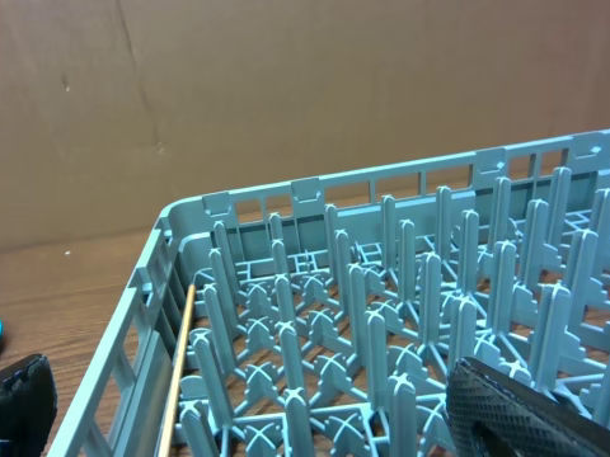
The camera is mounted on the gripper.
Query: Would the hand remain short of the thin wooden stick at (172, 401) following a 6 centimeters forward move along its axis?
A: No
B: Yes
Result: B
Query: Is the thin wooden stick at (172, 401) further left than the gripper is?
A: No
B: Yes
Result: B
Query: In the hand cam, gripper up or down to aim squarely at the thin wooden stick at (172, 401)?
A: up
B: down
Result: B
